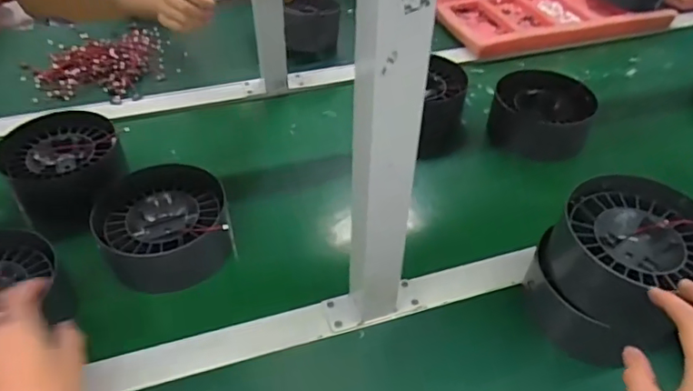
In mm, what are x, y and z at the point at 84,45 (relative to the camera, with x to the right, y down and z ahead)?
(-457, -263, 928)

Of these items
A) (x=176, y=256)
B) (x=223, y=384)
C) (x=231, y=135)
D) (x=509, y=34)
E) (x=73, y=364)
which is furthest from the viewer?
(x=509, y=34)

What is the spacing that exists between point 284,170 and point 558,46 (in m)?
0.570

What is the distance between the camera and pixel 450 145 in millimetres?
775

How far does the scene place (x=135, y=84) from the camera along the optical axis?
878mm

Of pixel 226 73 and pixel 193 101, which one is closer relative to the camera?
pixel 193 101

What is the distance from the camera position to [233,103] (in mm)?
896

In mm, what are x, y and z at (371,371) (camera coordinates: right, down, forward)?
(24, 168, 507)

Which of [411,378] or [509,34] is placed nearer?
[411,378]

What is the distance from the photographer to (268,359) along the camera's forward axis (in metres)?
0.502

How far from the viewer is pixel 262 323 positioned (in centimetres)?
53.3

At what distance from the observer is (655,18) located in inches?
40.32

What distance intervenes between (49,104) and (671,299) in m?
0.866

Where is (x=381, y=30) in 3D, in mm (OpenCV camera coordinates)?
(21, -101, 325)

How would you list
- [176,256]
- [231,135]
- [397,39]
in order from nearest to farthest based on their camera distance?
1. [397,39]
2. [176,256]
3. [231,135]

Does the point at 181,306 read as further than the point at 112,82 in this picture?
No

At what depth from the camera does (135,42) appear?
95.2 cm

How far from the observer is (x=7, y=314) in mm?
424

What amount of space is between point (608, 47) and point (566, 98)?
28.8 cm

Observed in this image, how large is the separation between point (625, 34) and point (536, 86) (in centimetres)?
33.7

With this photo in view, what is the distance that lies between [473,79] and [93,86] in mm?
650

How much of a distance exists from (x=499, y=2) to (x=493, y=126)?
0.472 meters

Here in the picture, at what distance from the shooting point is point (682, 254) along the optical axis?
47.7 centimetres
